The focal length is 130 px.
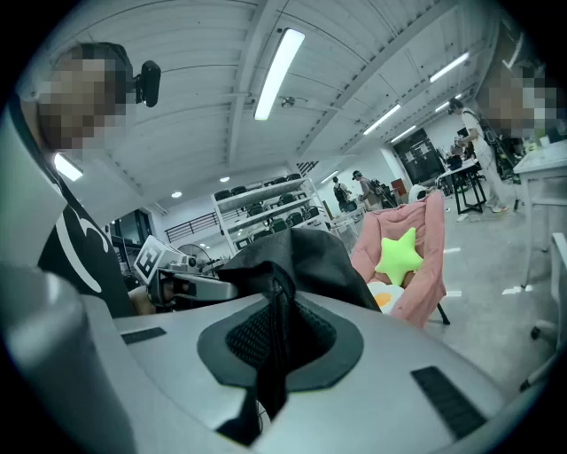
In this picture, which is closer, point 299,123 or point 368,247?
point 368,247

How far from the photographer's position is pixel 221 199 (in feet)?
7.225

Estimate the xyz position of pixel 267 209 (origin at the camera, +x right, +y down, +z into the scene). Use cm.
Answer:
(-36.0, -32.1, 266.8)

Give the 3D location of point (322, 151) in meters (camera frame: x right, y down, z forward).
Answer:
(1.236, -2.483, 4.045)

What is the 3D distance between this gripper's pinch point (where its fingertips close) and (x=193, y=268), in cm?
20.1

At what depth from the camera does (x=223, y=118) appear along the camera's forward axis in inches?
65.05

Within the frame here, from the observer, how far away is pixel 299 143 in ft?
10.689

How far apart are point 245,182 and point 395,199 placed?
5.013 meters

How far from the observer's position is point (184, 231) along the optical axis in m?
3.608

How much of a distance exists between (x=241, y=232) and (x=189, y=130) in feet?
6.451

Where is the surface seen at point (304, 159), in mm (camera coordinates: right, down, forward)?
(556, -2000, 3764)

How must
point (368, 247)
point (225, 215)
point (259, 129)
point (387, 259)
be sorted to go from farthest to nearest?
point (225, 215) → point (259, 129) → point (368, 247) → point (387, 259)

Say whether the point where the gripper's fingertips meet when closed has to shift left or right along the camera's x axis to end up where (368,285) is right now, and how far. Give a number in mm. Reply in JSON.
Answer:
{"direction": "right", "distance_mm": 590}

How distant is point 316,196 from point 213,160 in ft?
7.855

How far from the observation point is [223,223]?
202.5 cm

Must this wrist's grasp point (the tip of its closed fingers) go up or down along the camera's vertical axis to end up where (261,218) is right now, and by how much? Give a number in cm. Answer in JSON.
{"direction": "up", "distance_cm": 19.1}

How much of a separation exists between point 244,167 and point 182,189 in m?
1.634

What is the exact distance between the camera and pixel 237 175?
132.47 inches

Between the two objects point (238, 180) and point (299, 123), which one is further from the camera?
point (238, 180)

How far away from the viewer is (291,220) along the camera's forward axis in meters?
2.699

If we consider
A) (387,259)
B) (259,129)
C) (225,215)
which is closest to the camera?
(387,259)

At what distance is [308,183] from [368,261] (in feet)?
7.909

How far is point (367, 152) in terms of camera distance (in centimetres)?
464.5

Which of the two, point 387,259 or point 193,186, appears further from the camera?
point 193,186

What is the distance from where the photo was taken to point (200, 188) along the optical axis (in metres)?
3.082

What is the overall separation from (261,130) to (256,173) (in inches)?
50.63

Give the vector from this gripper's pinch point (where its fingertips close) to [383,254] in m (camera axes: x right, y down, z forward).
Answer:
(0.682, 0.150, 0.692)
